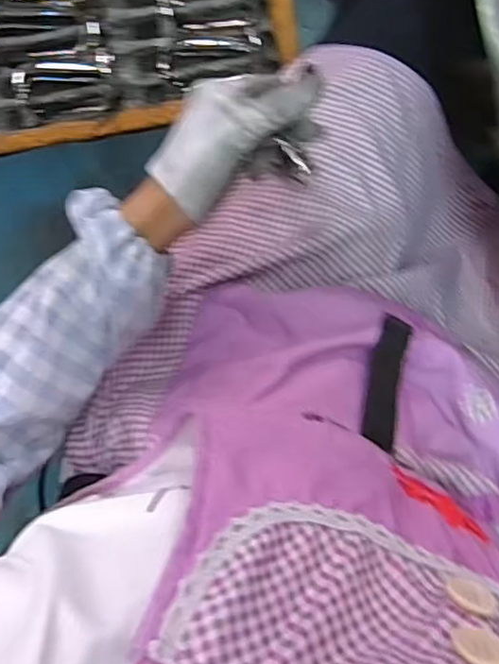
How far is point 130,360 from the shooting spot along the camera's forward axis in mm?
478

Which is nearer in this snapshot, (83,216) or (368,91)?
(83,216)

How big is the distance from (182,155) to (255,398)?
160 millimetres

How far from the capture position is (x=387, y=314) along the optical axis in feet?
1.420

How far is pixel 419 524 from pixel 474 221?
0.401 metres

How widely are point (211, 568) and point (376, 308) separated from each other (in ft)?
0.802

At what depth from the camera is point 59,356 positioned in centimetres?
38.8

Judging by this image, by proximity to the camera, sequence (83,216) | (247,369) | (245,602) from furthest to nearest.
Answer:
1. (247,369)
2. (83,216)
3. (245,602)

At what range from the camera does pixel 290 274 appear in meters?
0.497

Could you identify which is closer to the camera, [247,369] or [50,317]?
[50,317]

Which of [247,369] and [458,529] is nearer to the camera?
[458,529]

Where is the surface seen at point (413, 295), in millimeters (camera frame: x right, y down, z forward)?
(137, -34, 527)

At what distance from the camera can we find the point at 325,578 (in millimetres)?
269

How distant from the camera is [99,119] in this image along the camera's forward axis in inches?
25.98

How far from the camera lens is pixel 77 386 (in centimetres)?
40.2

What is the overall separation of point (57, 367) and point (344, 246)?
23.9 cm

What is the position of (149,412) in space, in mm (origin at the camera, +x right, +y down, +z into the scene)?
(-66, 49, 433)

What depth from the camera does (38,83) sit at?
0.661 m

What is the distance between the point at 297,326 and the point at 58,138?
39.1 cm

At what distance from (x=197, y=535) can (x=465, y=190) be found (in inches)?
19.56

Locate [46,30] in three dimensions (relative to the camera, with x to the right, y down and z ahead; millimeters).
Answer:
(-227, -335, 645)

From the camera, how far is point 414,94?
533 mm

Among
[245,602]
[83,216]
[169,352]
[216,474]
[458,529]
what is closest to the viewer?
[245,602]
